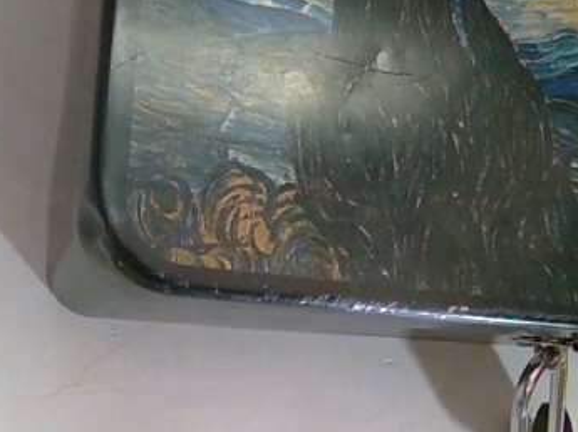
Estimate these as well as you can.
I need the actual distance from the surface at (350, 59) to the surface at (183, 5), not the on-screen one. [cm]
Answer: About 3.2 centimeters.
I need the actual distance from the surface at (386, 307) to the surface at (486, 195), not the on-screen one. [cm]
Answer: About 3.4 centimeters.
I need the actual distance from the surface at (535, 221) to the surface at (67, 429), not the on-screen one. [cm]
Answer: About 12.6 centimeters.
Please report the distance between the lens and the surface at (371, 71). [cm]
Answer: That's 12.5 centimeters.
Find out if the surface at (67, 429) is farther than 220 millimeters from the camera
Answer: nope
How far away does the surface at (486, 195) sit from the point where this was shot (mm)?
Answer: About 132 millimeters from the camera.
